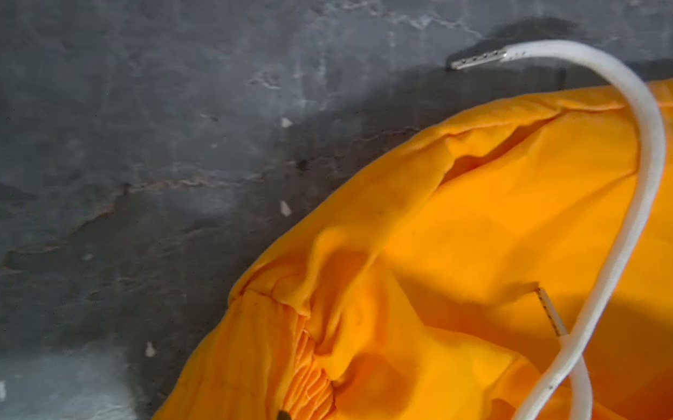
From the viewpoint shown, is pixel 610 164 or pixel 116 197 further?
pixel 610 164

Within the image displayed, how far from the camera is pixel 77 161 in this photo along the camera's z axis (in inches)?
3.26

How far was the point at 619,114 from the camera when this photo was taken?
0.513 feet

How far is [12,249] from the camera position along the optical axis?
7.7 cm

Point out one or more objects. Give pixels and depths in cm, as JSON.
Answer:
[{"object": "white drawstring", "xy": [621, 239], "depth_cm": 16.4}]

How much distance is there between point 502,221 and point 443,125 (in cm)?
4.2

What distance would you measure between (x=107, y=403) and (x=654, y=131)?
208 mm

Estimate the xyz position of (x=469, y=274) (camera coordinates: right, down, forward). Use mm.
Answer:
(45, 22, 140)

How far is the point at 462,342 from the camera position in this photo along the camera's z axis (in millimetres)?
131

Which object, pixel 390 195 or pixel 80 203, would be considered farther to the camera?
pixel 390 195

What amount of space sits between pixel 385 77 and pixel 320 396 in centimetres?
9.7

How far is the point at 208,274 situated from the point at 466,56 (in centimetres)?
11.0

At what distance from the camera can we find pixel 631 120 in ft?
0.520

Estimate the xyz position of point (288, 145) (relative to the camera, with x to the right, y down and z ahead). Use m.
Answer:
(-0.015, -0.018, 0.111)

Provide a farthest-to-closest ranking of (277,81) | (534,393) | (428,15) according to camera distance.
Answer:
(534,393) → (428,15) → (277,81)

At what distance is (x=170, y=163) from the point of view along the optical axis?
0.095 meters

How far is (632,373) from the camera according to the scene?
0.601 feet

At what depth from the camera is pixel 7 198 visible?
7.6cm
